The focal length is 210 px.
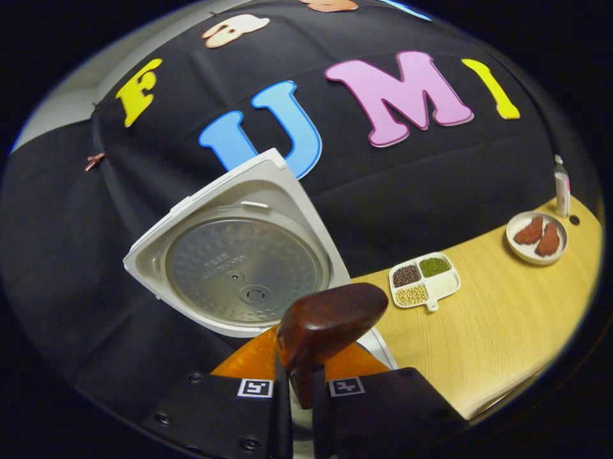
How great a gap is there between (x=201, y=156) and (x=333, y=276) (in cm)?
57.9

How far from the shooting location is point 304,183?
0.519 m

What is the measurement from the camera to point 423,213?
518 millimetres

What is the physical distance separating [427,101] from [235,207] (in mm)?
575

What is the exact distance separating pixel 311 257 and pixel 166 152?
0.685m

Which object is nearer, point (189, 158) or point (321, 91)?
point (321, 91)

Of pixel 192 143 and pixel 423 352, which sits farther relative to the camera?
pixel 192 143

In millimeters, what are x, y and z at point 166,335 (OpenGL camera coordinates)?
(-637, -552, -648)

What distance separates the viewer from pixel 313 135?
468 mm

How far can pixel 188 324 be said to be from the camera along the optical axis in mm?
778

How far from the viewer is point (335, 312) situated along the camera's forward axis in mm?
64

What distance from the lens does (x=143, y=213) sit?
0.636m

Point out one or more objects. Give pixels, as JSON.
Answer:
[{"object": "small bottle", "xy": [561, 185]}, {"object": "worktop", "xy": [494, 331]}]

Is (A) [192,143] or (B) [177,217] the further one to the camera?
(A) [192,143]

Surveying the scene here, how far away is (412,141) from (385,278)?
0.420 meters

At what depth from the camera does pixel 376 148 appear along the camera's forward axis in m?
0.460

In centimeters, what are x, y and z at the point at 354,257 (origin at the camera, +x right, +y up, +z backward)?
(14.5, -9.7, -60.3)

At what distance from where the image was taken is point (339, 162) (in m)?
0.487
